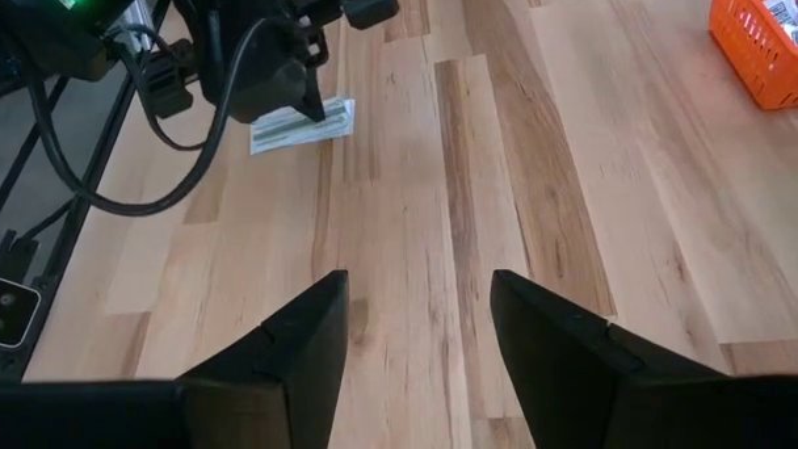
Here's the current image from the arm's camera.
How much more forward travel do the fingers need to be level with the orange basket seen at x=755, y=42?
Approximately 19.0 centimetres.
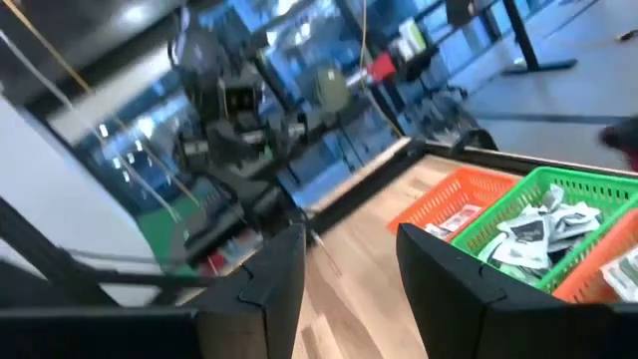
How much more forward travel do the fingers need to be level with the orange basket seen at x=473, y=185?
Approximately 35.3 centimetres.
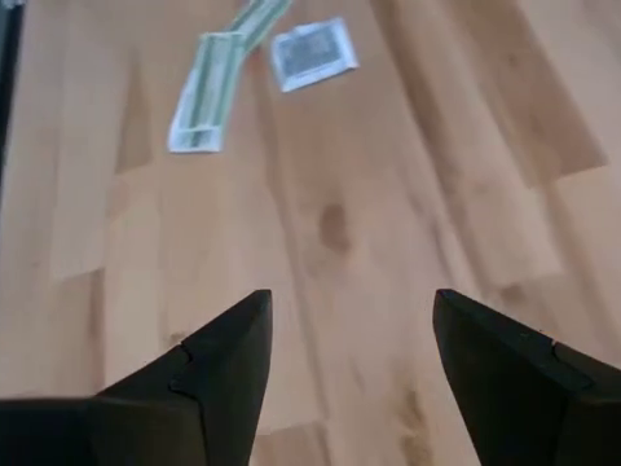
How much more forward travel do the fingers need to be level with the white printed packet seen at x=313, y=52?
Approximately 22.9 centimetres.
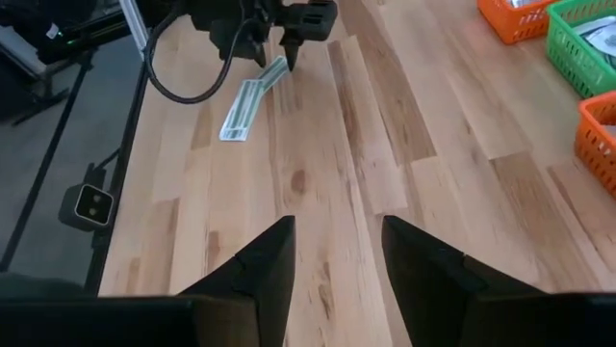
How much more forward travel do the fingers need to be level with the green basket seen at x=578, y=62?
Approximately 21.9 centimetres.
